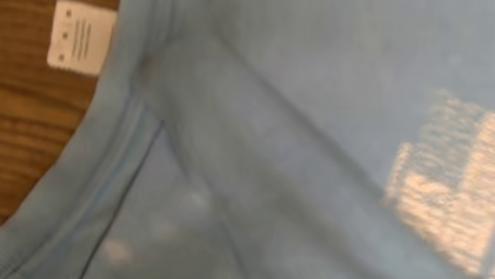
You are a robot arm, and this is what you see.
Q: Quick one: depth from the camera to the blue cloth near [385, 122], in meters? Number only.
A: 0.195
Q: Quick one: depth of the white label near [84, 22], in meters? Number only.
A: 0.178
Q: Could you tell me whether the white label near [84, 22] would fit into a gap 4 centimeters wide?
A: Yes
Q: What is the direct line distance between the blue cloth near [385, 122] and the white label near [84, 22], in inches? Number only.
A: 5.2
